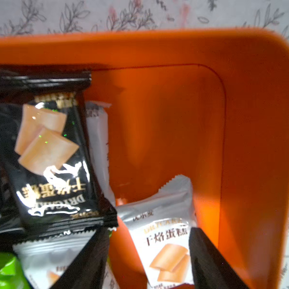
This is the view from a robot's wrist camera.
Operator check: the white packet near (166,250) left or right of TCP?
Answer:
right
In the gripper's camera frame: up or down to point at the white packet near (166,250)?
Answer:
down
In the direction the gripper is pointing, how far off is the white packet near (166,250)? Measure in cm.
Answer:
0.8 centimeters
